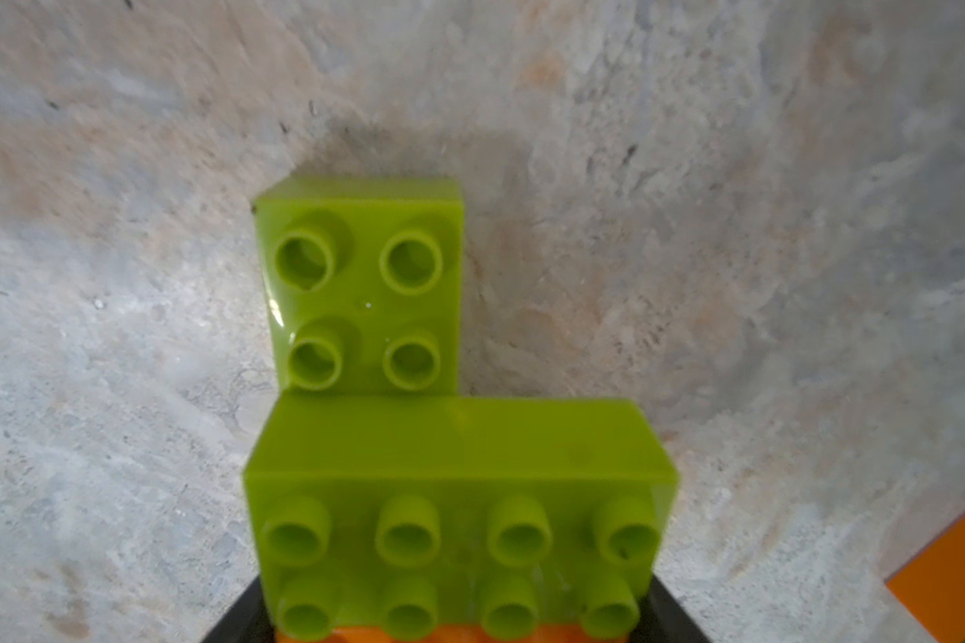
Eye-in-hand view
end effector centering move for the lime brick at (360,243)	left: 13 millimetres and up: 66 millimetres
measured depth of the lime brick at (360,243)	67 millimetres
